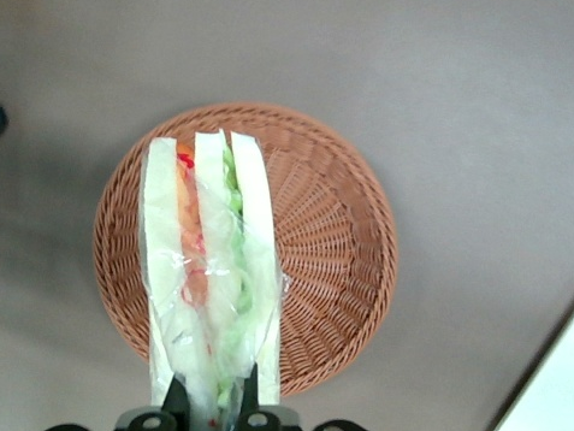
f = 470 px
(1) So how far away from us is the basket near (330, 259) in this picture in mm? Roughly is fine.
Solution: 483 mm
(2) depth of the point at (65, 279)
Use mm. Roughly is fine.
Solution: 511 mm
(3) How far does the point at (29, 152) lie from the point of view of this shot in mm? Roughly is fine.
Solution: 486 mm
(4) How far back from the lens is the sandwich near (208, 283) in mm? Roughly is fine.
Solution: 157 mm
